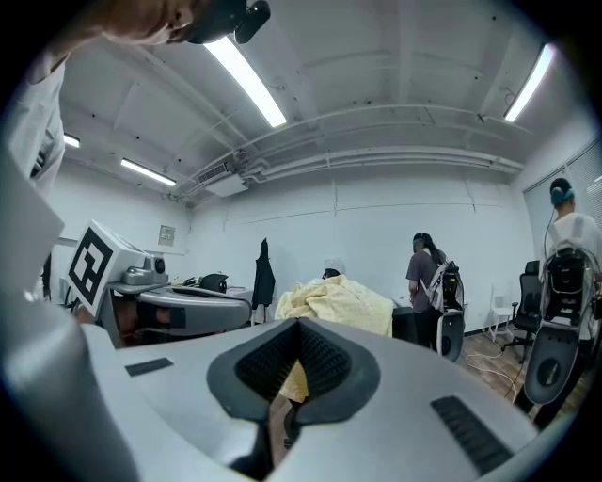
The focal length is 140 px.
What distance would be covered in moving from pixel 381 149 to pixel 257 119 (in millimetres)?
1912

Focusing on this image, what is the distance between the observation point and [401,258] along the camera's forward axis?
1.749 metres

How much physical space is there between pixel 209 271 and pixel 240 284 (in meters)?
1.083

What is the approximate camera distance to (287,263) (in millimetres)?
2345

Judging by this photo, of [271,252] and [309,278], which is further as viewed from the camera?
[271,252]

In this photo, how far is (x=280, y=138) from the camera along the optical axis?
7.208 feet

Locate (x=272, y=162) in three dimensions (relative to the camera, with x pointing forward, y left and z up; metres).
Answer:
(2.357, 0.534, 1.538)

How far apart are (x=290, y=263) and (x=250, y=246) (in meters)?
0.924

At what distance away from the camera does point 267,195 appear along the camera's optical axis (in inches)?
107.49

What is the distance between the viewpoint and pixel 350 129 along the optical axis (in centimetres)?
169.8

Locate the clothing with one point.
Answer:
(338, 302)

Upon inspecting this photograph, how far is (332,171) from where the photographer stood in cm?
230.6

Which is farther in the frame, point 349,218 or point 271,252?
point 271,252

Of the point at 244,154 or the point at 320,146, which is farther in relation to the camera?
the point at 320,146

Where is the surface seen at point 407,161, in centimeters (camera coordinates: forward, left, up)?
(154.7, -150.4, 119.5)

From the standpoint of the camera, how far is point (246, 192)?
2.964 m

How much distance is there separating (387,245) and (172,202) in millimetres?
5120

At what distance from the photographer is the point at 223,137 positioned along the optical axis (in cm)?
182.3
